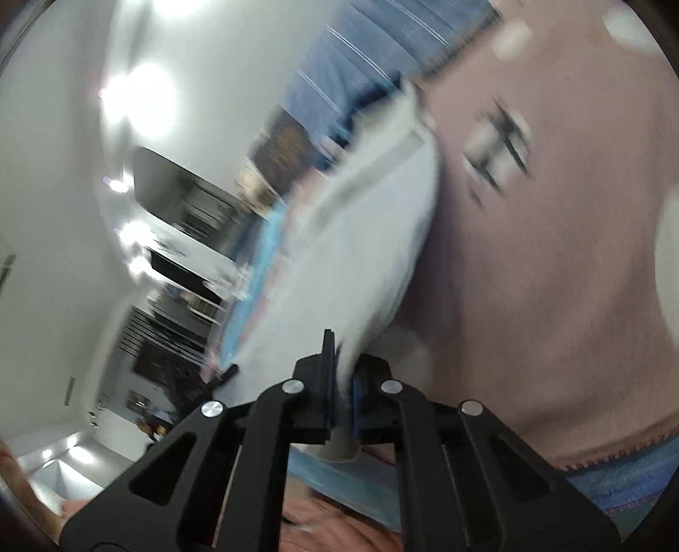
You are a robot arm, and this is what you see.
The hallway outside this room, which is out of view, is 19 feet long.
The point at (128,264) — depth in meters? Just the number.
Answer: 3.29
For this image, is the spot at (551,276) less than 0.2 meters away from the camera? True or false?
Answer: True.
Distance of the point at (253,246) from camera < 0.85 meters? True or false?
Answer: False.
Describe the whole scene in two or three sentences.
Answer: A black gripper is at the bottom of a tilted indoor view, with a white cloth at its fingertips. Next to the cloth is a pinkish-brown blanket with pale spots, and a blue striped fabric lies further back. Bright lights and white walls can be seen blurrily on the left.
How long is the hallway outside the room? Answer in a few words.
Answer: 19 feet
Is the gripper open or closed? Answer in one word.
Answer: Closed
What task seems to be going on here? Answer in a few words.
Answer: Handling a piece of white cloth
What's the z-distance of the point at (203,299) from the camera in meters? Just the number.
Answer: 4.18
